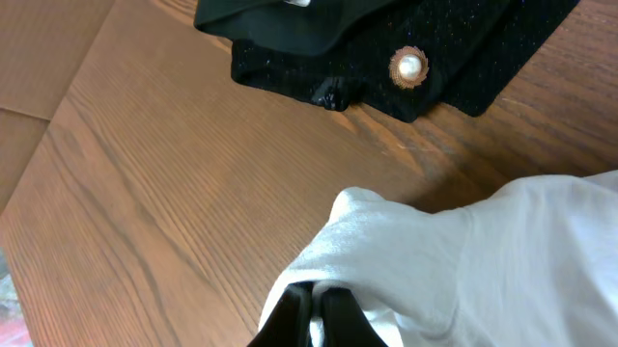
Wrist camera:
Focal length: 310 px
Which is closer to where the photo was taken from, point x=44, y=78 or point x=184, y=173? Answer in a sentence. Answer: Pretty sure it's point x=184, y=173.
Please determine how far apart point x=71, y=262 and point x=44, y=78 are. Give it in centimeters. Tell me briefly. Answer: Somewhere around 27.6 centimetres.
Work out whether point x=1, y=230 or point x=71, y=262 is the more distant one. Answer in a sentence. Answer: That's point x=1, y=230.
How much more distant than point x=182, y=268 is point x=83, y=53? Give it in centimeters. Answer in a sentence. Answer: Point x=83, y=53 is farther by 16.7 centimetres.
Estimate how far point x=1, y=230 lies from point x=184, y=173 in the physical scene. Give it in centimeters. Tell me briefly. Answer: Roughly 42.6 centimetres in a straight line.
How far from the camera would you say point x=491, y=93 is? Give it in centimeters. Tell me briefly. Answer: 19.7 centimetres or so.
